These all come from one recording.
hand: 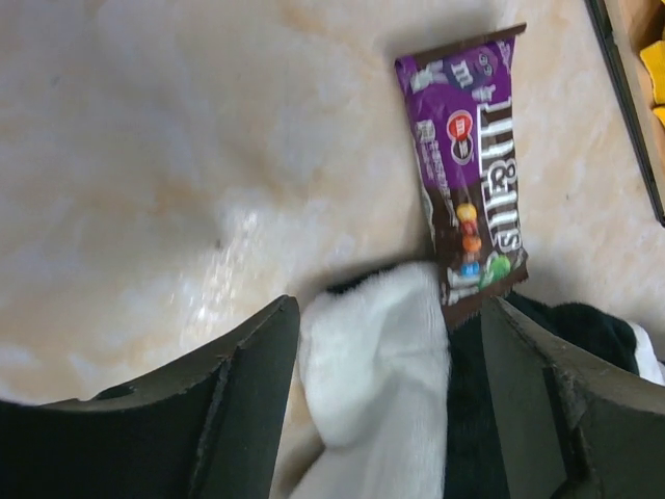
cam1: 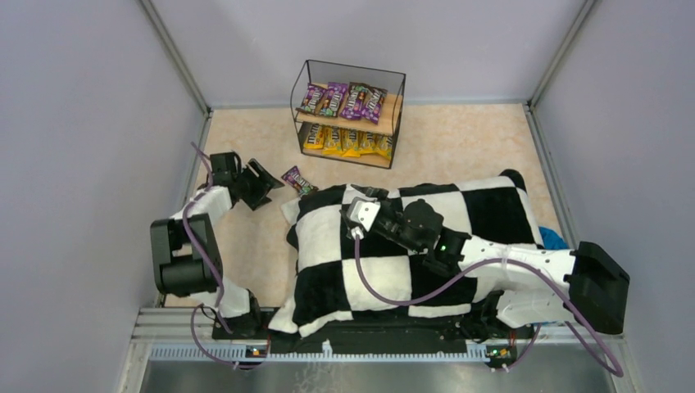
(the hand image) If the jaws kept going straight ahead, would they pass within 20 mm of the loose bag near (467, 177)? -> No
